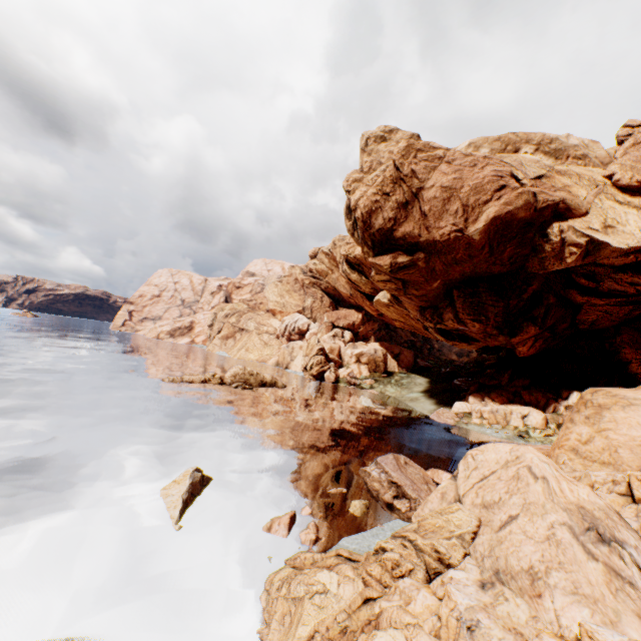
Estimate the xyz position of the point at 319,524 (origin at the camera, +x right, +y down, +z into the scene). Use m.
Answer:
(-0.02, 8.97, 14.11)

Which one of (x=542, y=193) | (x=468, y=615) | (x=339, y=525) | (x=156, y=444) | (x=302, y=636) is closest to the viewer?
(x=468, y=615)

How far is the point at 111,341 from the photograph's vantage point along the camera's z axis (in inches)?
2953

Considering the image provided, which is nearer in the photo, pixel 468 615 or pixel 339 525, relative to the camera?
pixel 468 615

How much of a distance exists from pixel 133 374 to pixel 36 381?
10906 mm

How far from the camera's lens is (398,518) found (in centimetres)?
1570

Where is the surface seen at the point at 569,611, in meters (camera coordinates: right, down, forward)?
(4.43, 5.18, 5.70)

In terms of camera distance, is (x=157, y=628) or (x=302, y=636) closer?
(x=302, y=636)

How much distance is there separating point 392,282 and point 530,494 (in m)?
38.3

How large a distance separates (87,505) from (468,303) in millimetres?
40608

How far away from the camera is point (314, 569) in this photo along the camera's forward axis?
8.50m

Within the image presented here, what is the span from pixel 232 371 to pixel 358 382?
26.8 metres

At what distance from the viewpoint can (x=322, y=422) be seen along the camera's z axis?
31.6m

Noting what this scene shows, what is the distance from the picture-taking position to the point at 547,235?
3291cm

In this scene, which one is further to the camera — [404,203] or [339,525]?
[404,203]

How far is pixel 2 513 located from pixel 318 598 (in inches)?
483

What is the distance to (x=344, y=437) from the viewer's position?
91.2ft

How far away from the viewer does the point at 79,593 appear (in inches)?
353

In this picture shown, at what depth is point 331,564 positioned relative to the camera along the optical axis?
8859 millimetres

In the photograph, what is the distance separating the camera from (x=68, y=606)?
8531 millimetres

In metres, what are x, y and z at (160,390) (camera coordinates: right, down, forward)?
(-17.13, 7.47, 34.38)

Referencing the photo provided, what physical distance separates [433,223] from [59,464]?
35.9m

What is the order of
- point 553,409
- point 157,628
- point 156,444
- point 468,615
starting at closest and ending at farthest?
point 468,615 → point 157,628 → point 156,444 → point 553,409
